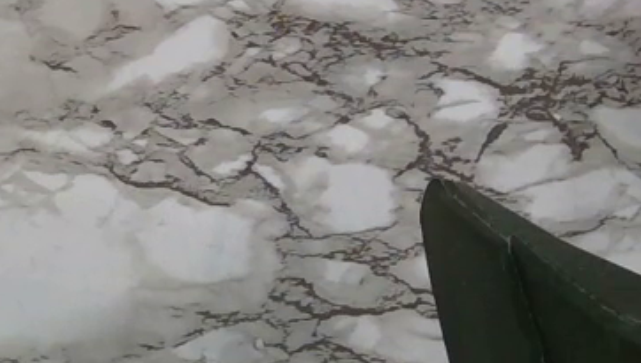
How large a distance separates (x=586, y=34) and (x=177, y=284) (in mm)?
143

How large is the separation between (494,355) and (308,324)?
87 millimetres

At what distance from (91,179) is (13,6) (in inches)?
2.93

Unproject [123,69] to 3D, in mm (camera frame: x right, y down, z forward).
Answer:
(-62, -35, 234)

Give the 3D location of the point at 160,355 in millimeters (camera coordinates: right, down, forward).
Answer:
(-41, 44, 197)

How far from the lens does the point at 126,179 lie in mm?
218

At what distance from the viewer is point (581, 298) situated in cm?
9.4

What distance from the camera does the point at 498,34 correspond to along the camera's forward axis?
240 mm

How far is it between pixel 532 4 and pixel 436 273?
12.9 cm

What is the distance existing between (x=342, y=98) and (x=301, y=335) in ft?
0.234

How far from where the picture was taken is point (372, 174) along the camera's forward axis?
219mm

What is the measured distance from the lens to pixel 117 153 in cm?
22.1

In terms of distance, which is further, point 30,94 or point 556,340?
point 30,94

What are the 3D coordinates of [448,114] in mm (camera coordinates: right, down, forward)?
(37, -20, 228)

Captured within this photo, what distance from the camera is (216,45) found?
238 millimetres

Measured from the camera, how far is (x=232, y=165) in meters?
0.220

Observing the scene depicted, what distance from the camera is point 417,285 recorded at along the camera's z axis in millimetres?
205

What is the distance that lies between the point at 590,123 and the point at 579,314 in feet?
0.478

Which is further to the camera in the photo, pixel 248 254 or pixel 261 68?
pixel 261 68

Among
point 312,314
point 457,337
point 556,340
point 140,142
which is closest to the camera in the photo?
point 556,340

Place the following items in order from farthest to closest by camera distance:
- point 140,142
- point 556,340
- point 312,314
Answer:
point 140,142 → point 312,314 → point 556,340

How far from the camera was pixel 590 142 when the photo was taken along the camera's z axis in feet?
0.733

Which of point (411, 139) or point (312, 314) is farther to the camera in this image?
point (411, 139)
